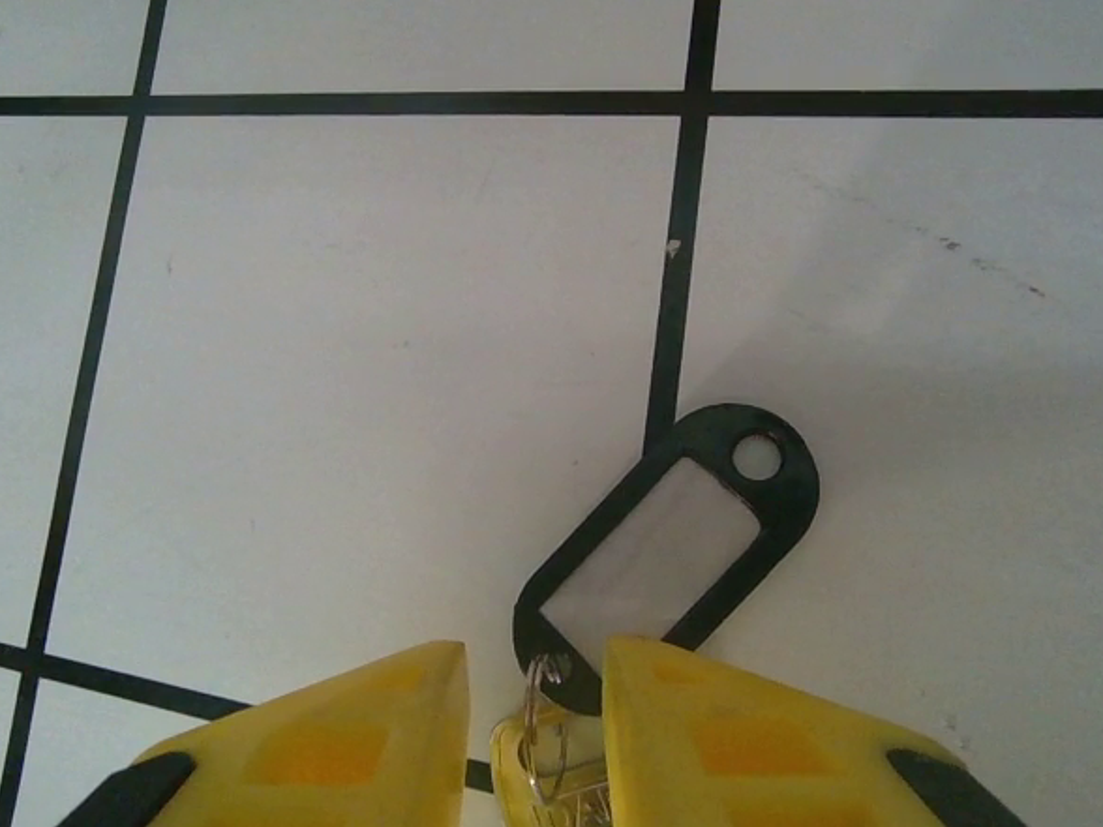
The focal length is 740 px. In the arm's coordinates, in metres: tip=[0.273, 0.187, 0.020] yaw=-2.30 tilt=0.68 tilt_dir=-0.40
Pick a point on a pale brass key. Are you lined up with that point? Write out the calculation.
Pale brass key: at (558, 801)
Where the gripper would land if lowered straight down: (551, 664)
Error right in the picture ≈ 0.000 m
Error up in the picture ≈ -0.018 m
Picture right, in the arm's axes = (cos(yaw), sin(yaw)) = (cos(-2.30), sin(-2.30)) = (-0.666, -0.746)
Picture up, in the arm's axes = (-sin(yaw), cos(yaw)) = (0.746, -0.666)
Move = error right · picture right + error up · picture up = 0.000 · (-0.666, -0.746) + (-0.018) · (0.746, -0.666) = (-0.013, 0.012) m
Goal = tip + move = (0.273, 0.187) + (-0.013, 0.012) = (0.260, 0.199) m
Length of the move = √((-0.013)² + 0.012²) = 0.018 m
Lined up (within 0.02 m)? 0.018 < 0.02, so yes
